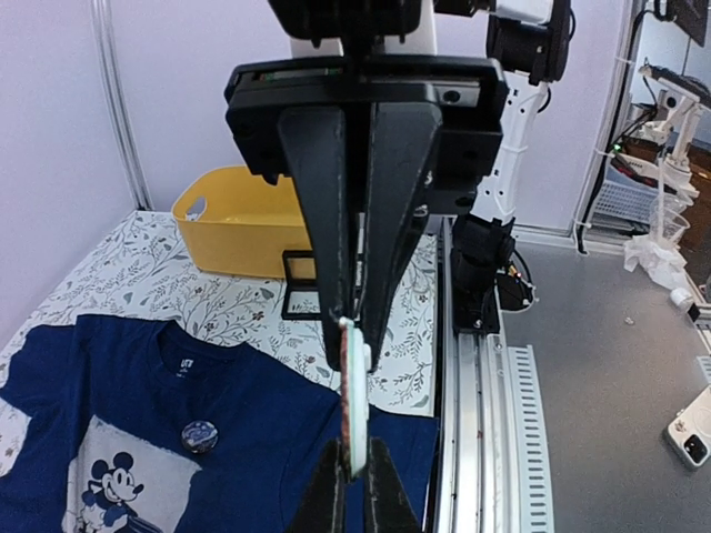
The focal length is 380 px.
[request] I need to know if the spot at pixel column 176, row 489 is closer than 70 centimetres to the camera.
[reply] yes
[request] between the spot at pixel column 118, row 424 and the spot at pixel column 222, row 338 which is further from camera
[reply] the spot at pixel column 222, row 338
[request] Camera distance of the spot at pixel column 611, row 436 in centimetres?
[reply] approximately 36.4 centimetres
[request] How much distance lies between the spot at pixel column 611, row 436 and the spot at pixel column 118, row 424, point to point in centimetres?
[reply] approximately 62.0 centimetres
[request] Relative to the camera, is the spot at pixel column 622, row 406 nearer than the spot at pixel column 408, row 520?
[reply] no
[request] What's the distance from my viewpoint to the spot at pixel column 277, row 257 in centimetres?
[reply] approximately 57.4 centimetres
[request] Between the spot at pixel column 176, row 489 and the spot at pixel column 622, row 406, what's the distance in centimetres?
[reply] approximately 56.2 centimetres
